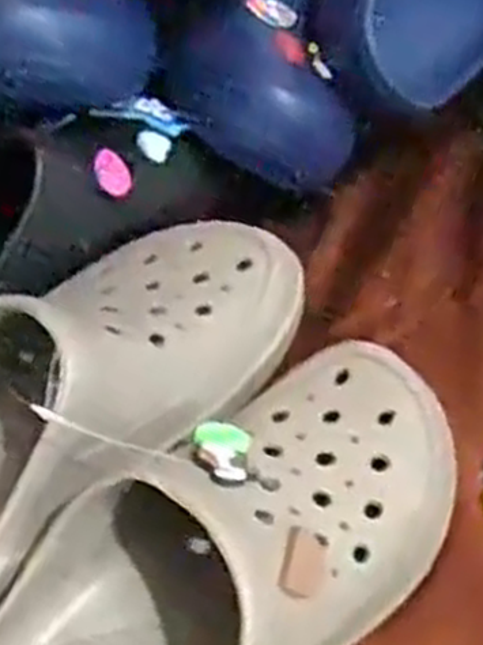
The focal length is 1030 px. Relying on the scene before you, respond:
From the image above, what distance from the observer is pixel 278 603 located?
384 millimetres

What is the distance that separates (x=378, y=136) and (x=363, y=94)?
0.03m

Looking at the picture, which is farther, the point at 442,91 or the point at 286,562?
the point at 442,91

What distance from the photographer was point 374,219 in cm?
61.1

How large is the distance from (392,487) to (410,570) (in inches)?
1.47

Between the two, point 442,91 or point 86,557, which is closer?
point 86,557

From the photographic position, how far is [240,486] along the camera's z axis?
0.42 metres

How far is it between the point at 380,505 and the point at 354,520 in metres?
0.02

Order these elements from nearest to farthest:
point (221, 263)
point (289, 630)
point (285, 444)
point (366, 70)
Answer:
point (289, 630) < point (285, 444) < point (221, 263) < point (366, 70)

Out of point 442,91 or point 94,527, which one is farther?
point 442,91

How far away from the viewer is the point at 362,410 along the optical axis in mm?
473

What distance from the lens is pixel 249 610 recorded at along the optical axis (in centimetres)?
36.9

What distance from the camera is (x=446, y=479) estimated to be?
46.4 centimetres

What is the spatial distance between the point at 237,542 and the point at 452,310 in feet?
0.90

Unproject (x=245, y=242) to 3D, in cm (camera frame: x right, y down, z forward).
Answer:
(0.2, -3.8, 52.4)

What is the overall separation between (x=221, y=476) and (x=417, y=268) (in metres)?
0.24

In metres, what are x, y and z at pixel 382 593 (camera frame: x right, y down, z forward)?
(0.061, 0.117, 0.437)

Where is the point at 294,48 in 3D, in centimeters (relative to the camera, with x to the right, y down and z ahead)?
(2.8, -14.7, 59.4)

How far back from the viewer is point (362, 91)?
1.972 ft

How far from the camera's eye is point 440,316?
0.61 metres

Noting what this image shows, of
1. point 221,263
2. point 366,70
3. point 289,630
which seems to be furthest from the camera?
point 366,70

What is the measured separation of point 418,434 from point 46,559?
0.580 ft

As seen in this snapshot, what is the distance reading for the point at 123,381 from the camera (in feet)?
1.45
